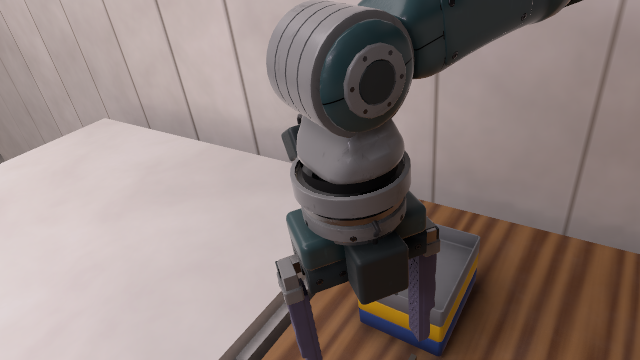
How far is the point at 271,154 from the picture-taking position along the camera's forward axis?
133.6 cm

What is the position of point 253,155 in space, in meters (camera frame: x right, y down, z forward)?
(-0.192, -0.071, 1.183)

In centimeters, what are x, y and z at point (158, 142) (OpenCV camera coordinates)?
(-52.8, -12.3, 134.2)

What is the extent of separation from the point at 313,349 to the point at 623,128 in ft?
2.442

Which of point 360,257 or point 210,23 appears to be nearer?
point 360,257

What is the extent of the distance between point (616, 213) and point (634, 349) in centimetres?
32.6

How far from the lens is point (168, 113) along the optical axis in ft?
5.104

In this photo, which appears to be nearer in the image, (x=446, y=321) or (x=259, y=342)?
(x=446, y=321)

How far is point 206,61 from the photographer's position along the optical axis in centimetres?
128.6

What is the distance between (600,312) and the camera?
0.649 meters

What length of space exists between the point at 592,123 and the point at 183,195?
35.86 inches

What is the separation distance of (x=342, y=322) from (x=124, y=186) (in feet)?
2.451

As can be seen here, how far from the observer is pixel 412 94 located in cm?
94.5

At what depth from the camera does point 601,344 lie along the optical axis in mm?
603

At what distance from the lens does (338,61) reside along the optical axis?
171 mm

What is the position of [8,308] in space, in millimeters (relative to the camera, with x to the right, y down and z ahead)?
(-586, 242, 771)

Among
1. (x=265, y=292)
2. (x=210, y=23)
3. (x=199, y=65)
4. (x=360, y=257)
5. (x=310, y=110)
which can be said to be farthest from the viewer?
(x=199, y=65)

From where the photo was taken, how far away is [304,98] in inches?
7.23

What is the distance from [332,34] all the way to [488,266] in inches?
27.51

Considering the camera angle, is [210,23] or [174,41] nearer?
[210,23]

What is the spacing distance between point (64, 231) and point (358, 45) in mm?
1024

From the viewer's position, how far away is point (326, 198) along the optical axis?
212mm

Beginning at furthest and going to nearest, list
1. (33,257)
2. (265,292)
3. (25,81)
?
1. (25,81)
2. (33,257)
3. (265,292)
